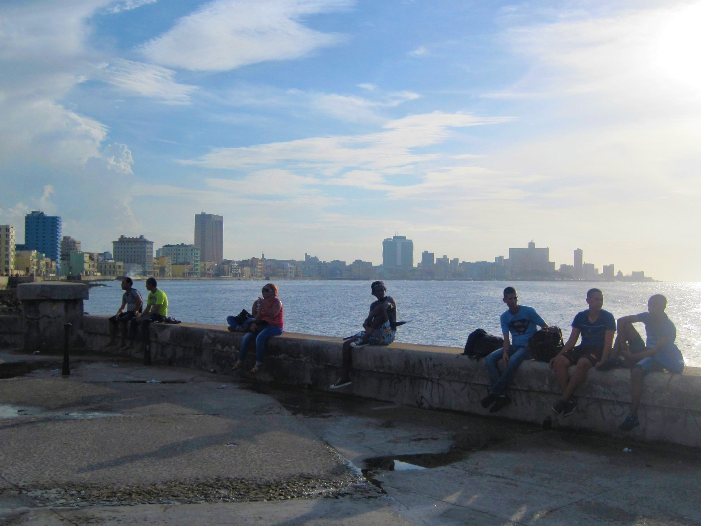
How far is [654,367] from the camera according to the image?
6.07 metres

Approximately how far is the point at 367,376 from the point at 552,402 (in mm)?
2627

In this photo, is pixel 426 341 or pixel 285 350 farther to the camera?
pixel 426 341

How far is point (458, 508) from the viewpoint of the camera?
427 centimetres

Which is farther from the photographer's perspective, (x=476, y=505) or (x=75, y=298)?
(x=75, y=298)

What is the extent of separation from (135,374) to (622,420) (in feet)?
24.6

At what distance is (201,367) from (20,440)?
17.7 ft

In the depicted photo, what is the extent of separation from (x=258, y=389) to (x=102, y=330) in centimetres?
582

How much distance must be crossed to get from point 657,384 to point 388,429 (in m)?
2.69

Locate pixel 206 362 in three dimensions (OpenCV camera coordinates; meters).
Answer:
(-2.56, 1.76, 11.01)

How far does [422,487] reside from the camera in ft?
15.5

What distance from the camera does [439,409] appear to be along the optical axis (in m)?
7.52

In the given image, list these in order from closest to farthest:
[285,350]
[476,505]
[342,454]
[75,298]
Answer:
[476,505] < [342,454] < [285,350] < [75,298]

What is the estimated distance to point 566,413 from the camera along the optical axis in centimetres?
641

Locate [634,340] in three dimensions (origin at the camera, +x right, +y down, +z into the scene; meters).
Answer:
(2.99, 0.81, 6.56)

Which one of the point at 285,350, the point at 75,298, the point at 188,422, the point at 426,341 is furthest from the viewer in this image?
the point at 426,341

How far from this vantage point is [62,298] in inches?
535

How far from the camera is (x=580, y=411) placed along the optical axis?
6420 mm

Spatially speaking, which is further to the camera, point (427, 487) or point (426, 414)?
point (426, 414)

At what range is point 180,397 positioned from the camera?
320 inches

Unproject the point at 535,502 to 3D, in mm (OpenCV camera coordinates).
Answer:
(1318, 1706, 4427)

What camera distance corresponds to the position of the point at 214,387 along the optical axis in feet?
30.0

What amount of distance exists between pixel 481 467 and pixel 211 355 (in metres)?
6.70
